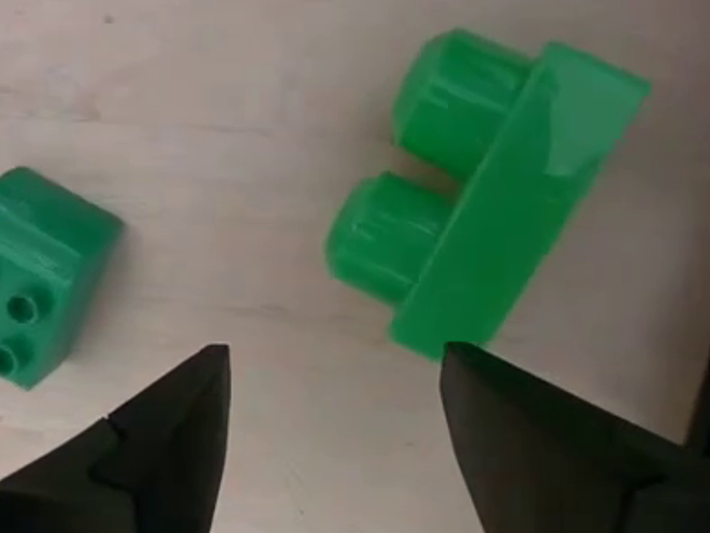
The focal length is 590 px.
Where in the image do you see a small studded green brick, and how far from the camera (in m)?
(22, 275), 0.138 m

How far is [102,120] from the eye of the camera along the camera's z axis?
143 millimetres

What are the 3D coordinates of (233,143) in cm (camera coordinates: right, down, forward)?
(-3.1, -3.1, 14.5)

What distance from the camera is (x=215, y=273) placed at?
0.154m

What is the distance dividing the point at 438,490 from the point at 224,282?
0.084m

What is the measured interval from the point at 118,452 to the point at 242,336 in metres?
0.097

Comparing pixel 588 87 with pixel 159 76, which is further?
pixel 159 76

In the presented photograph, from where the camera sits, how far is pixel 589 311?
0.513 feet

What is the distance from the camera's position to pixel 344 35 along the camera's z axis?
0.139m

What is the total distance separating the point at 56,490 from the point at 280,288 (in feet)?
0.341

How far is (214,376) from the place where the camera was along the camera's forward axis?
0.085 metres

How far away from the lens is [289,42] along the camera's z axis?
139mm

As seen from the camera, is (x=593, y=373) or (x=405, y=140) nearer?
(x=405, y=140)

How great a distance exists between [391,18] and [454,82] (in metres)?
0.031

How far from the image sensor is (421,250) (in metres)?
0.132

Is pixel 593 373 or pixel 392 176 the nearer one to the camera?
pixel 392 176

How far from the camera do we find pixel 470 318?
0.438 feet

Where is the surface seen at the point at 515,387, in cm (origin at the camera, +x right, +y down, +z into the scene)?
(2.2, 1.7, 8.6)
